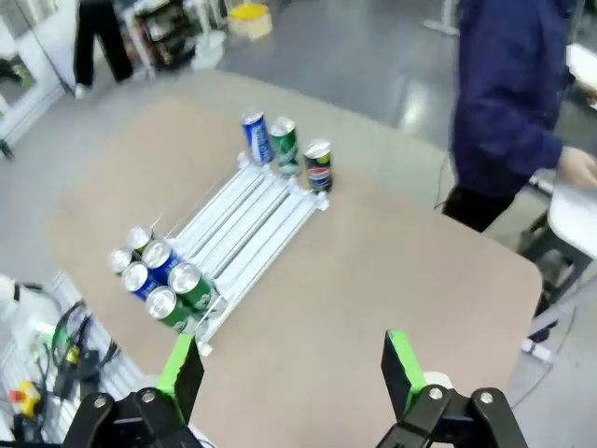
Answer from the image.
Input: how far away is the spot at pixel (173, 31) from the camera in this shot
Output: 249 cm.
Input: Checking: how far is the spot at pixel (227, 317) from the spot at pixel (288, 75)?
Output: 228 cm.
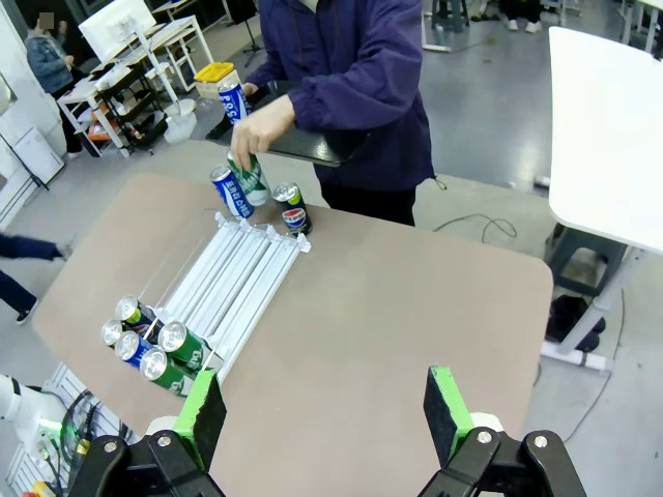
Input: how far away is the spot at pixel (33, 364) from the camera in this shot
Output: 183 cm.
Input: Checking: how far is the spot at pixel (547, 352) from the spot at pixel (166, 155)?
Output: 279 cm.
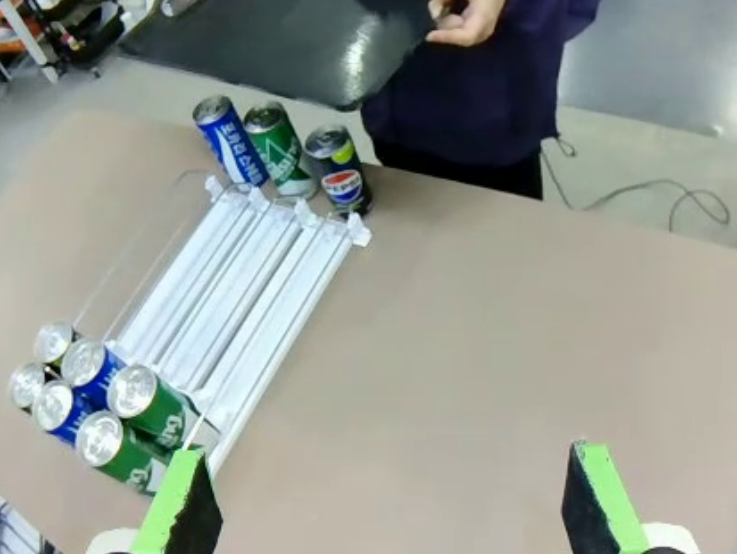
Input: how far away is the spot at pixel (382, 424) from the camera in this shot
Output: 62 cm.
Input: Checking: how far is the spot at pixel (477, 497) from the spot at pixel (36, 438)?
Output: 54 cm.
